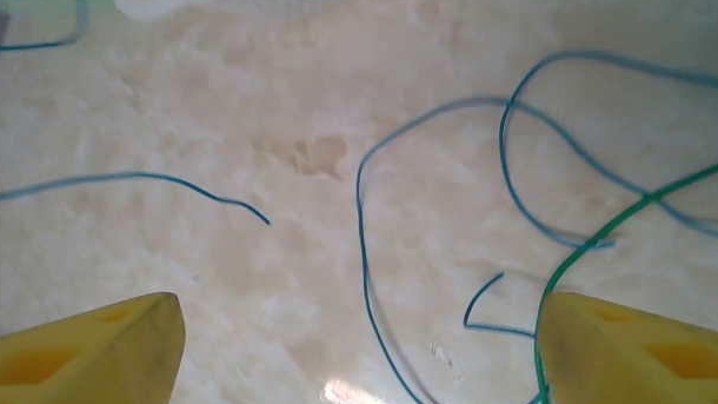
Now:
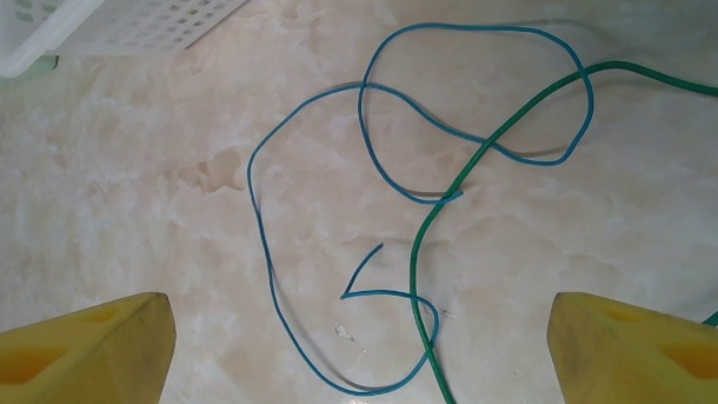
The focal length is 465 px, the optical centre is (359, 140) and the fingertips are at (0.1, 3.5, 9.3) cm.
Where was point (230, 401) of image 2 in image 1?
[295, 391]
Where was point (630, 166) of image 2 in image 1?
out of view
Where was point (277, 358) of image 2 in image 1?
[358, 362]
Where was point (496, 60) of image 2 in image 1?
[677, 110]
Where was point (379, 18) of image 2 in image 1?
[538, 34]
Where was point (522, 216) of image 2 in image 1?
[678, 282]
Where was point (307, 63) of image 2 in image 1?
[444, 64]
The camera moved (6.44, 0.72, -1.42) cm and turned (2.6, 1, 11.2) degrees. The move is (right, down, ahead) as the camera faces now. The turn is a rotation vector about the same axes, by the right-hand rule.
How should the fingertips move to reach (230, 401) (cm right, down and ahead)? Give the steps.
In image 1: (295, 391)
Lens distortion: small
Without the rotation = (295, 391) rotated by (-2.6, -1, -11.2) degrees = (338, 428)
Disparity in x = 338 − 230 = 108 px
Pixels from centre = 338 − 359 = -21 px
Depth = (focal length × move right − pixels from centre × move ahead) ÷ disparity = (465 × 6.44 − (-21) × (-1.42)) ÷ 108 = (2994.6 − 29.82) ÷ 108 = 2964.78 ÷ 108 = 27.5 cm
Right of the camera ≈ -7.7 cm
Down from the camera ≈ 15.6 cm
Offset = (right, down, depth) − fingertips = (-7.7, 15.6, 27.5) − (0.1, 3.5, 9.3) = (-7.8, 12.1, 18.2) cm
Between the fingers? no
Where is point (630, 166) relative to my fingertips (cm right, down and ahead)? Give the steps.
In image 1: out of view, so can't triangulate
Estimated depth ≈ 17.9 cm
Right of the camera ≈ 10.6 cm
Down from the camera ≈ 1.0 cm
Offset = (right, down, depth) − fingertips = (10.6, 1.0, 17.9) − (0.1, 3.5, 9.3) = (10.5, -2.5, 8.6) cm
Between the fingers? no
